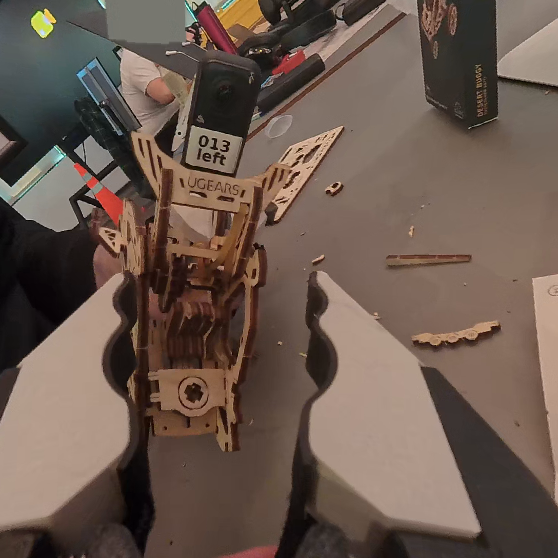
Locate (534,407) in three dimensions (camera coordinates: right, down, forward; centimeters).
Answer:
(10.5, 5.5, 18.7)

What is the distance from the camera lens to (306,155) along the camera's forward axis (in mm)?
534

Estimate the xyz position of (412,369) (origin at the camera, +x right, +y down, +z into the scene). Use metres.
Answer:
(0.028, 0.020, 0.094)

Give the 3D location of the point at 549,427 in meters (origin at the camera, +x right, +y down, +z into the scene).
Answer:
(0.101, 0.057, 0.169)

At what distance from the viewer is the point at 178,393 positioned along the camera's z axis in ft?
0.477

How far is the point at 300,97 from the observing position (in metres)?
0.743

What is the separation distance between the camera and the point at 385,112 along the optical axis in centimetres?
50.0

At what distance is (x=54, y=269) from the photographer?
0.348 meters

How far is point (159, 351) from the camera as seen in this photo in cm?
15.4

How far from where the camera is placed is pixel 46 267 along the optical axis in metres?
0.349

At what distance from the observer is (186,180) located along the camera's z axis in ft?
0.464

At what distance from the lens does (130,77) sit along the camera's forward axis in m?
2.098
